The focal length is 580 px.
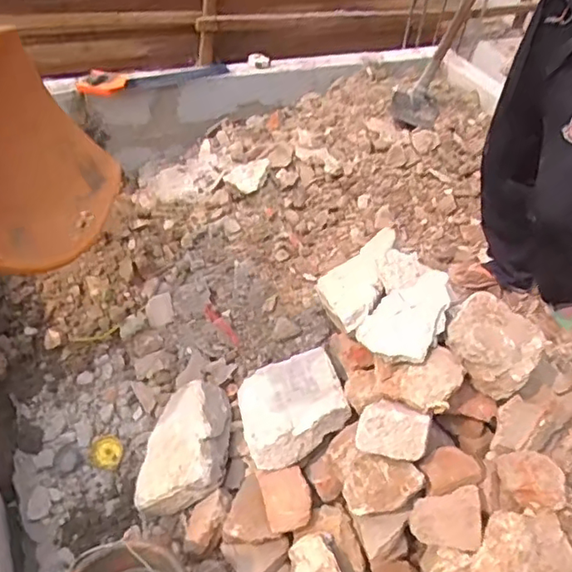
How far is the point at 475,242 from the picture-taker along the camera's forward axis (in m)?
1.603

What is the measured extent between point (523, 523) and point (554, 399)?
0.792 feet

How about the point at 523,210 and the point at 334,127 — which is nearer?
the point at 523,210

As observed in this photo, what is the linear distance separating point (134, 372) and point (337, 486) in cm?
53.4

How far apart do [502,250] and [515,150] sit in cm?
25.8

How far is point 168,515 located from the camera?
1122 millimetres

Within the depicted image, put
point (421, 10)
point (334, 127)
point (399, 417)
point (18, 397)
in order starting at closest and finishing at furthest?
point (399, 417)
point (18, 397)
point (334, 127)
point (421, 10)

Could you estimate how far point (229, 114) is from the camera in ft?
6.455

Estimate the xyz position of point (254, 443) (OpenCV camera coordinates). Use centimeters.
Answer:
(-5.5, 28.0, 103.4)

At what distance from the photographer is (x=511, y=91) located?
1231mm

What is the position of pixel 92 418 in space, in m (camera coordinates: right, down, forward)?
(-0.414, 0.284, 1.247)

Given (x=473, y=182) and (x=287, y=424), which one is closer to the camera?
(x=287, y=424)

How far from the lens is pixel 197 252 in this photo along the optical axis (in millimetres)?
1449

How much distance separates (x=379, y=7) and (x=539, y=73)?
1.350 meters

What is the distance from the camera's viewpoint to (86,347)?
4.399 ft

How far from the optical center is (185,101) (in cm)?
189.9

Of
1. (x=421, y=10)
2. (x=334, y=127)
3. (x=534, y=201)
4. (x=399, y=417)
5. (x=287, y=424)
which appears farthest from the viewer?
(x=421, y=10)

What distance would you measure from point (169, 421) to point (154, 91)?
3.793ft

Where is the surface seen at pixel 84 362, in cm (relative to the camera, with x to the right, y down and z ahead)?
(-46.1, 17.4, 133.3)

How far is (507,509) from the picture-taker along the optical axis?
0.990 meters

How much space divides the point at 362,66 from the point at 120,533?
1.667 meters

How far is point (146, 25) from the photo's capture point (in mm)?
2163

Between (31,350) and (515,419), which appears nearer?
(515,419)
